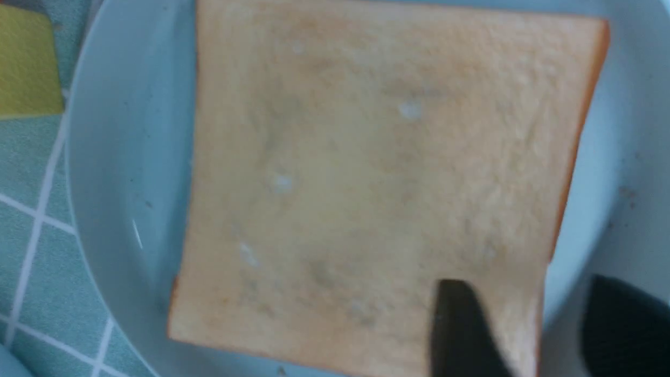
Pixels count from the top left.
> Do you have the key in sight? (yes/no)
No
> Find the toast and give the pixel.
367,156
